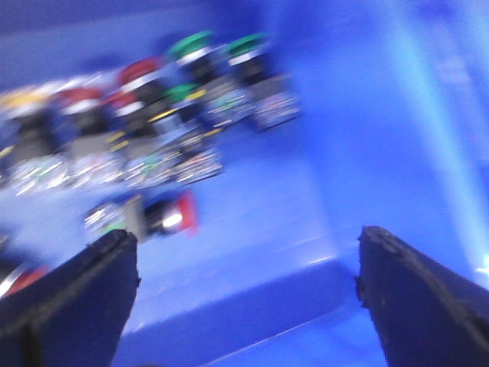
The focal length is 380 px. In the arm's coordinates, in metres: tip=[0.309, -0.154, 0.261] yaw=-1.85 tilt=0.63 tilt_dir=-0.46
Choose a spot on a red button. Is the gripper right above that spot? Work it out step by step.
Red button: at (164, 216)
Where the gripper would land: (204, 270)
Error right in the picture ≈ -0.034 m
Error up in the picture ≈ 0.039 m
Picture right, in the arm's axes = (cos(yaw), sin(yaw)) = (cos(-1.85), sin(-1.85)) = (-0.276, -0.961)
Picture up, in the arm's axes = (-sin(yaw), cos(yaw)) = (0.961, -0.276)
Move = error right × picture right + error up × picture up = -0.034 × (-0.276, -0.961) + 0.039 × (0.961, -0.276) = (0.047, 0.022) m
Goal = tip + move = (0.309, -0.154) + (0.047, 0.022) = (0.356, -0.132) m
Distance to move = √(0.047² + 0.022²) = 0.052 m
Lined up (within 0.02 m)? 0.052 ≥ 0.02, so no
